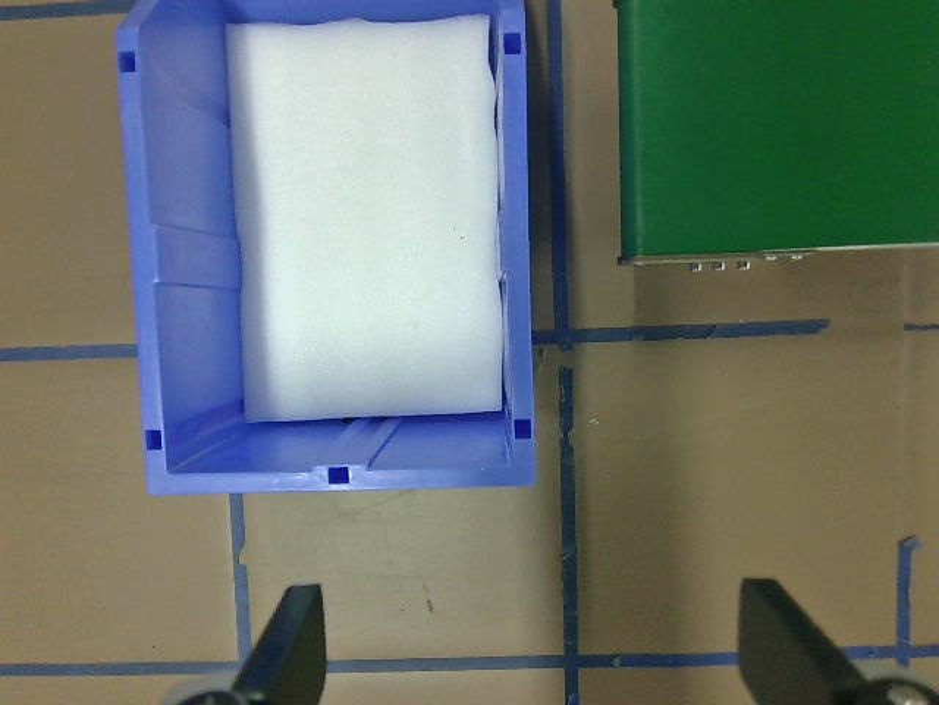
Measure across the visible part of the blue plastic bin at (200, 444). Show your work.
True size ≈ 20.0 cm
Edge pixels: (132, 247), (526, 239)
Apparent size = √((526 − 132)² + (247 − 239)²) = 394 px
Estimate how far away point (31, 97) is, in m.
0.475
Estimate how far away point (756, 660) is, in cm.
13.2
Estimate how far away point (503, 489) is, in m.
0.487
